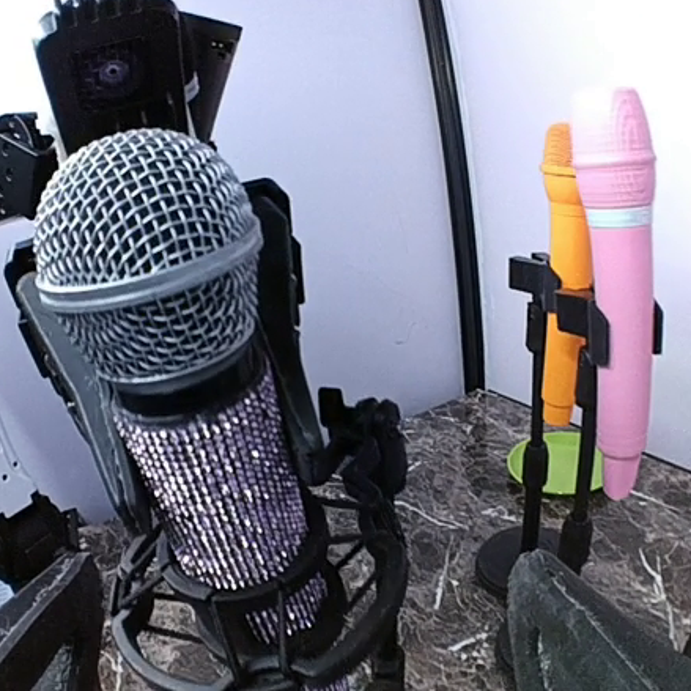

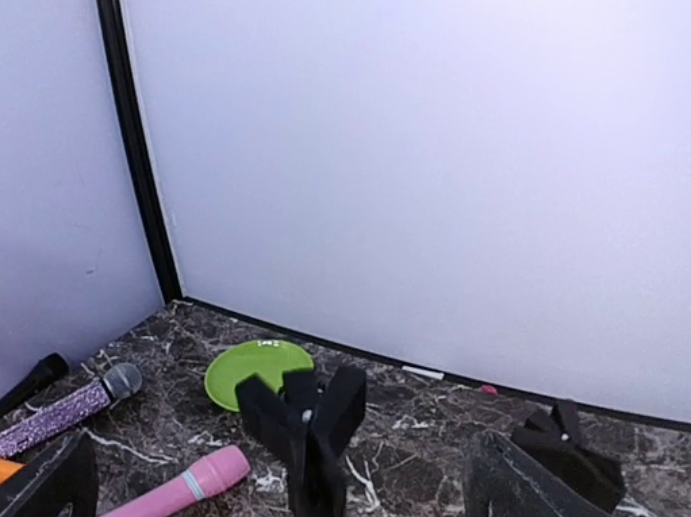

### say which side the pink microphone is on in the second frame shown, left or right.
left

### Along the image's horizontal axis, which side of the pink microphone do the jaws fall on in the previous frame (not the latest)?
left

